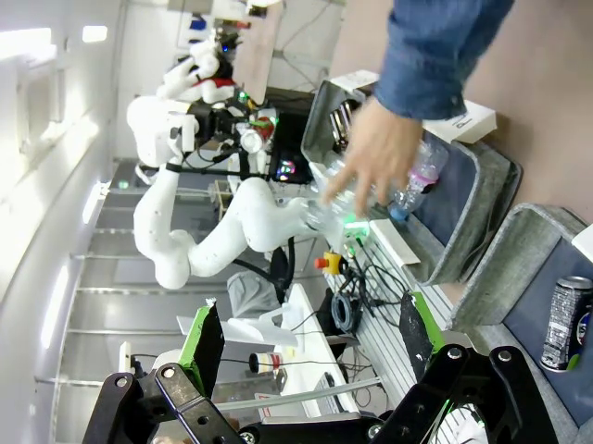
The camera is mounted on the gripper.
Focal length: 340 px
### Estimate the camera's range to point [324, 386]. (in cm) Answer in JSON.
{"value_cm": 104.2}

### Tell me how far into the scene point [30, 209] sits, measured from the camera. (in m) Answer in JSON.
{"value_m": 2.062}

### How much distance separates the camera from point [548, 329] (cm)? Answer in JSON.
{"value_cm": 32.5}

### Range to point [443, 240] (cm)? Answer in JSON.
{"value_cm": 56.6}

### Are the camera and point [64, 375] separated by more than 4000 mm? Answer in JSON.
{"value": false}

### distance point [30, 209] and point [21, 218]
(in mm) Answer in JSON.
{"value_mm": 165}

